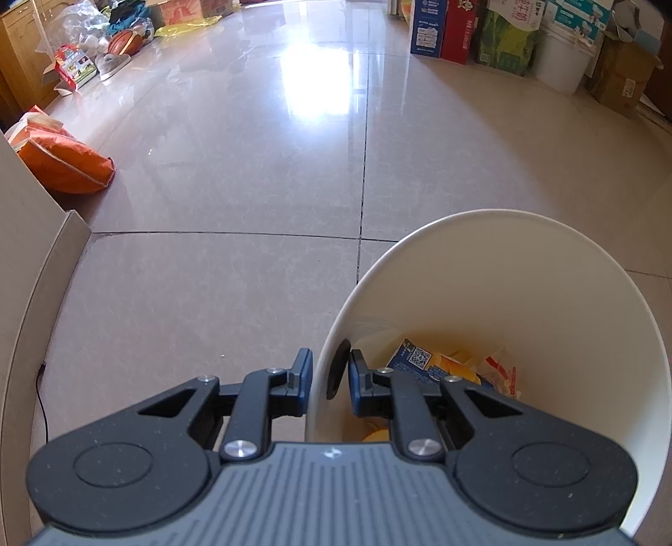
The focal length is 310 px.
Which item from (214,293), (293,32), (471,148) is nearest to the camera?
(214,293)

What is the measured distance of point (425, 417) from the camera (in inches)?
2.59

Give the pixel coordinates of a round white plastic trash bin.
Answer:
(524,268)

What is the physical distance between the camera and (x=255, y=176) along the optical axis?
43.8 centimetres

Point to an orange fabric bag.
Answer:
(63, 164)

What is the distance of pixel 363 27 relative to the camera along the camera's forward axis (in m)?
0.818

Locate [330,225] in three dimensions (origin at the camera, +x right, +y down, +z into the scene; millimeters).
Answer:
(-40, -61, 398)

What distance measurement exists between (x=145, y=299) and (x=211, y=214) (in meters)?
0.159

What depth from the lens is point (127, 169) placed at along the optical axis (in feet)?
1.503

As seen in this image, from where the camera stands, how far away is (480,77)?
2.143 feet

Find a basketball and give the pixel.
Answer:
(126, 41)

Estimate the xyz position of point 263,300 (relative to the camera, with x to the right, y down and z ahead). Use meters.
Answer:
(-0.117, 0.036, 0.344)

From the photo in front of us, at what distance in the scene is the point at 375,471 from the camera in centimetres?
4.8

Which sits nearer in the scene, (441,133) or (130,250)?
(130,250)

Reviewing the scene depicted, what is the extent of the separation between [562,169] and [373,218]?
1.438ft

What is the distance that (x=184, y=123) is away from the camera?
522 mm

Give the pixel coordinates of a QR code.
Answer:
[414,358]

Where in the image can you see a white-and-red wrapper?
(499, 370)

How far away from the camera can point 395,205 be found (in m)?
0.417

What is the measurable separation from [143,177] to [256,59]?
504mm

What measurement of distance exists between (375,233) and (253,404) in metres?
0.335

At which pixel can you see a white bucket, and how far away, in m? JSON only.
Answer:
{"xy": [560, 63], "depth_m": 0.635}

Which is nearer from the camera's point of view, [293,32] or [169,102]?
[169,102]
